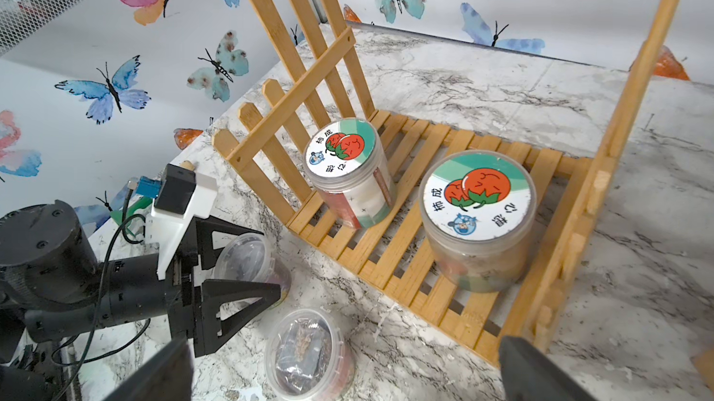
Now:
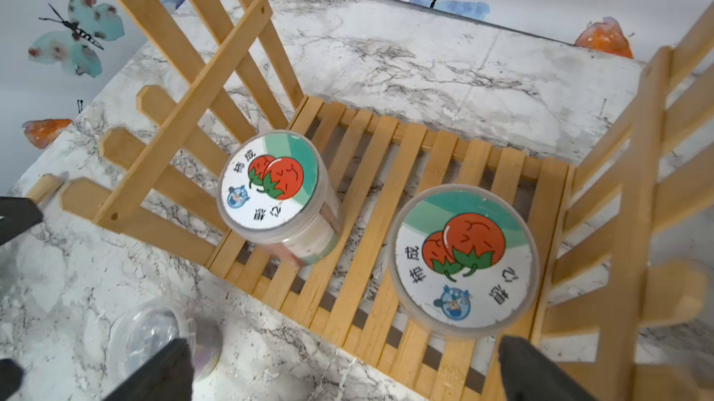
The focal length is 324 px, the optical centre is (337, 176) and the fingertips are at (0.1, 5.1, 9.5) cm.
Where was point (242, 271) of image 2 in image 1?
[312, 230]
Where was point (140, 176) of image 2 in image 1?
[256, 137]
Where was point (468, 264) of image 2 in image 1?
[478, 200]
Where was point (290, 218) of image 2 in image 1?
[350, 171]
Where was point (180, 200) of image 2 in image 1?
[276, 166]
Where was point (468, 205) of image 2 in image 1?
[485, 163]
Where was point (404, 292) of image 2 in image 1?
[425, 217]
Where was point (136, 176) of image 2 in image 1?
[254, 136]
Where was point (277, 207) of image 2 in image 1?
[342, 164]
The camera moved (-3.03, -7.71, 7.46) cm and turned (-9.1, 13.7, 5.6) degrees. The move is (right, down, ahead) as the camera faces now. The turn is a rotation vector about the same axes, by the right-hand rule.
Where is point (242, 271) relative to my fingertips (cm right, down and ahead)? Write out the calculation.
Match in image 1: (312, 230)
Lens distortion: small
Corrected for the turn = (312, 230) rotated by (9.1, -13.7, -5.6) degrees = (235, 185)
Parallax in y = 185 - 271 = -86 px
Pixels from centre = 185 - 176 = 9 px
Depth = (focal length * move down - pixels from centre * move ahead) / parallax = (324 * (-7.71) - 9 * 7.46) / (-86) = (-2498.04 - 67.14) / (-86) = -2565.18 / (-86) = 29.8 cm
Right of the camera ~ -8.9 cm
Down from the camera ~ 8.2 cm
From the fingertips = (right, down, depth) - fingertips = (-8.9, 8.2, 29.8) - (0.1, 5.1, 9.5) = (-9.0, 3.1, 20.3) cm
Between the fingers? no
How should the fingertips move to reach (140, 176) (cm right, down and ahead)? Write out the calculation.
Match in image 1: (256, 137)
Lens distortion: small
Corrected for the turn = (256, 137) rotated by (9.1, -13.7, -5.6) degrees = (155, 90)
Parallax in y = 90 - 176 = -86 px
Pixels from centre = 90 - 176 = -86 px
Depth = (focal length * move down - pixels from centre * move ahead) / parallax = (324 * (-7.71) - (-86) * 7.46) / (-86) = (-2498.04 - (-641.56)) / (-86) = -1856.48 / (-86) = 21.6 cm
Right of the camera = (x - centre x) * depth / focal length = (140 - 337) * 21.6 / 324 = -13.1 cm
Down from the camera = (y - centre y) * depth / focal length = (176 - 176) * 21.6 / 324 = 0.0 cm
From the fingertips = (right, down, depth) - fingertips = (-13.1, 0.0, 21.6) - (0.1, 5.1, 9.5) = (-13.2, -5.1, 12.1) cm
Between the fingers? no
